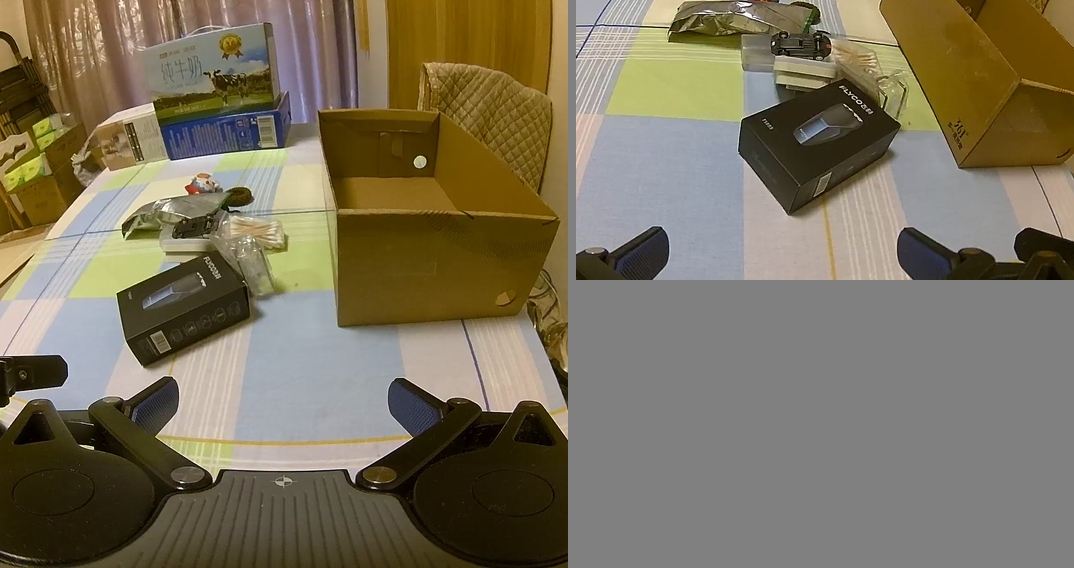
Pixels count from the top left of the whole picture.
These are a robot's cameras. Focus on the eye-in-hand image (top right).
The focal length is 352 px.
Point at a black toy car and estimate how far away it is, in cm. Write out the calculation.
Location: (801, 43)
Opposite edges: (771, 45), (831, 45)
Apparent size = 831 - 771 = 60 px
True size: about 6.7 cm
Depth = focal length * true size / apparent size = 352 * 6.7 / 60 = 39.3 cm
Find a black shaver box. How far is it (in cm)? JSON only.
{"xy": [817, 146], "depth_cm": 28.6}
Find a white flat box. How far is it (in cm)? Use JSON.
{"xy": [805, 72], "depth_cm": 33.6}
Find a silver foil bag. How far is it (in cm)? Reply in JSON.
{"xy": [737, 20], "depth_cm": 39.1}
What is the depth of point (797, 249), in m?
0.273
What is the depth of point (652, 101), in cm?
34.3
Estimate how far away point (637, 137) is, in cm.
31.2
